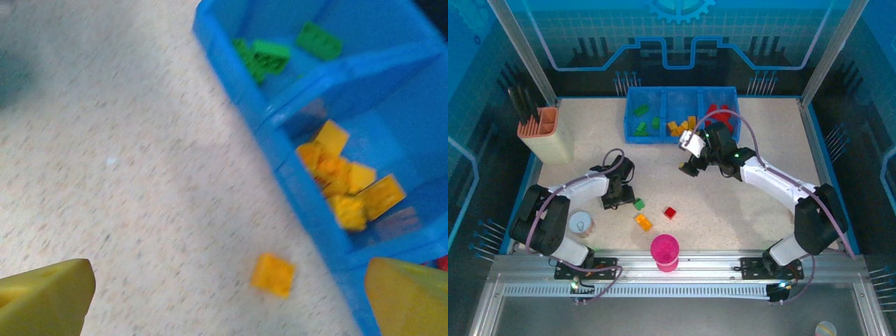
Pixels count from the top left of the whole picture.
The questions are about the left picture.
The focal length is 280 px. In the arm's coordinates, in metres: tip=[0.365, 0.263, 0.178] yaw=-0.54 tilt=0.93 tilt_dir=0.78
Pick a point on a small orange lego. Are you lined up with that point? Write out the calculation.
Small orange lego: pixel (273, 275)
Going straight down, the gripper lands at: (168, 287)
Error right in the image ≈ 0.090 m
Error up in the image ≈ 0.010 m
Image right, in the arm's axes = (cos(yaw), sin(yaw)) = (cos(-0.54), sin(-0.54)) = (0.858, -0.514)
Image up, in the arm's axes = (-sin(yaw), cos(yaw)) = (0.514, 0.858)
Move = error right * image right + error up * image up = 0.090 * (0.858, -0.514) + 0.010 * (0.514, 0.858) = (0.082, -0.038) m
Target = tip + move = (0.365, 0.263) + (0.082, -0.038) = (0.447, 0.225) m
Length of the move = sqrt(0.082^2 + (-0.038)^2) = 0.090 m
Lined up (within 0.02 m)? 0.090 >= 0.02, so no
